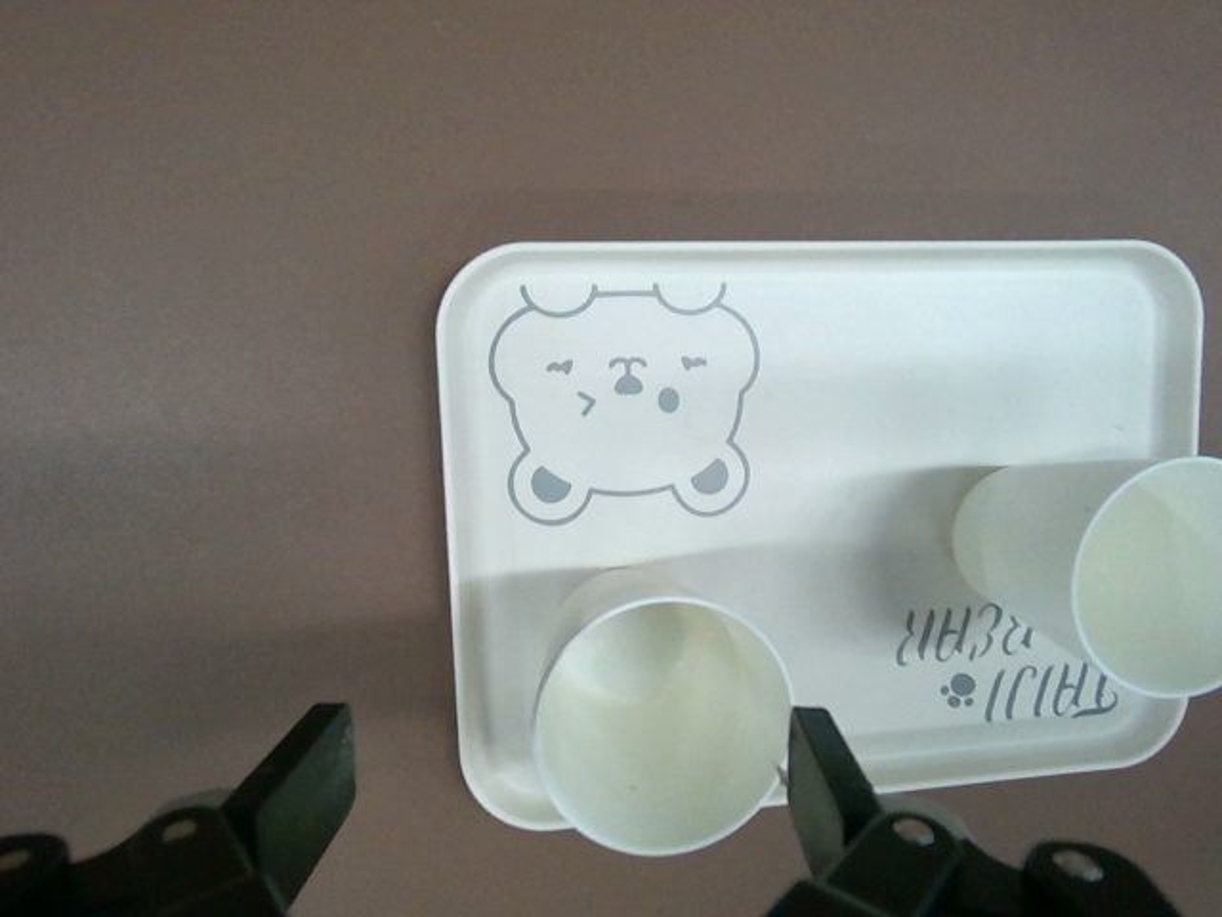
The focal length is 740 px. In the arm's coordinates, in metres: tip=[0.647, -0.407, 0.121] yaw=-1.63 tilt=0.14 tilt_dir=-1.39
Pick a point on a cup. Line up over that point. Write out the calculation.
Cup: pixel (1083, 535)
Where the gripper would land: (556, 660)
Offset right in the picture ~ 0.159 m
Offset up in the picture ~ 0.034 m
Picture right, in the arm's axes = (cos(yaw), sin(yaw)) = (cos(-1.63), sin(-1.63)) = (-0.059, -0.998)
Picture up, in the arm's axes = (-sin(yaw), cos(yaw)) = (0.998, -0.059)
Move = offset right * picture right + offset up * picture up = 0.159 * (-0.059, -0.998) + 0.034 * (0.998, -0.059) = (0.025, -0.161) m
Target = tip + move = (0.647, -0.407) + (0.025, -0.161) = (0.672, -0.568) m
Distance to move = sqrt(0.025**2 + (-0.161)**2) = 0.163 m
Lined up before the move (within 0.02 m)? 0.163 >= 0.02, so no
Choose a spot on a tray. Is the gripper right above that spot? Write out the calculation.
Tray: pixel (760, 421)
Where the gripper would land: (556, 660)
Offset right in the picture ~ 0.085 m
Offset up in the picture ~ 0.071 m
Picture right, in the arm's axes = (cos(yaw), sin(yaw)) = (cos(-1.63), sin(-1.63)) = (-0.059, -0.998)
Picture up, in the arm's axes = (-sin(yaw), cos(yaw)) = (0.998, -0.059)
Move = offset right * picture right + offset up * picture up = 0.085 * (-0.059, -0.998) + 0.071 * (0.998, -0.059) = (0.066, -0.089) m
Target = tip + move = (0.647, -0.407) + (0.066, -0.089) = (0.713, -0.496) m
Distance to move = sqrt(0.066**2 + (-0.089)**2) = 0.111 m
Lined up (within 0.02 m)? 0.111 >= 0.02, so no
